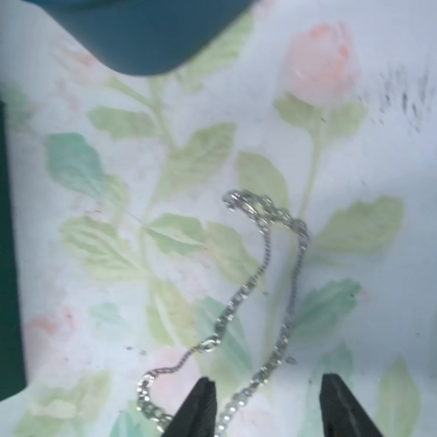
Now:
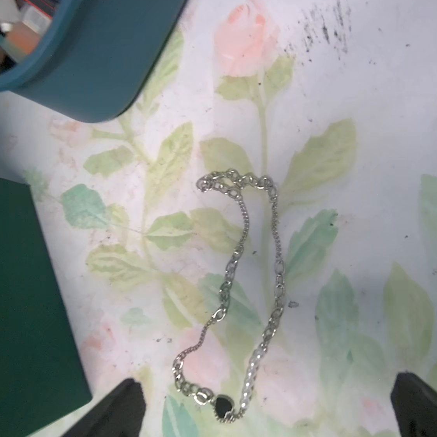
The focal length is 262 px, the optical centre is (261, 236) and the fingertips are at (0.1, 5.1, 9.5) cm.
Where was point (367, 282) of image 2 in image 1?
[369, 363]
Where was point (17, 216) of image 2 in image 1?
out of view
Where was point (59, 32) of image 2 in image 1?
out of view
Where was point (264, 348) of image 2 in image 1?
[248, 395]
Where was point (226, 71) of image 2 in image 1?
[291, 88]
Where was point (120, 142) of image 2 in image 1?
[144, 107]
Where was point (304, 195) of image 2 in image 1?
[334, 255]
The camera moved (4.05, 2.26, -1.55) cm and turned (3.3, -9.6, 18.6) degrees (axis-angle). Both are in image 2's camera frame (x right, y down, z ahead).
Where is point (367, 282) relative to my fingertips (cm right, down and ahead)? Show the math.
In image 1: (369, 363)
Lens distortion: small
With the camera's turn undone = (369, 363) rotated by (-3.3, 9.6, -18.6) degrees = (472, 342)
Disparity in x = 472 − 367 = 105 px
Pixels from centre = 472 − 261 = 211 px
Depth = (focal length × move right − pixels from centre × move ahead) ÷ disparity = (262 × 4.05 − 211 × (-1.55)) ÷ 105 = (1061.1 − (-327.05)) ÷ 105 = 1388.15 ÷ 105 = 13.2 cm
Right of the camera ≈ 5.3 cm
Down from the camera ≈ 2.1 cm
Offset = (right, down, depth) − fingertips = (5.3, 2.1, 13.2) − (0.1, 5.1, 9.5) = (5.2, -3.0, 3.7) cm
Is that point where the fingertips would close? no
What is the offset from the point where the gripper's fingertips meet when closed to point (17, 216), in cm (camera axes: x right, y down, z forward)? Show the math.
In image 1: out of view, so can't triangulate
Depth by eye ≈ 19.7 cm
Right of the camera = (x − centre x) × depth ÷ focal length = (17 − 261) × 19.7 ÷ 262 = -18.3 cm
Down from the camera = (y − centre y) × depth ÷ focal length = (216 − 236) × 19.7 ÷ 262 = -1.5 cm
Offset = (right, down, depth) − fingertips = (-18.3, -1.5, 19.7) − (0.1, 5.1, 9.5) = (-18.4, -6.6, 10.2) cm
Is that point where the fingertips would close? no
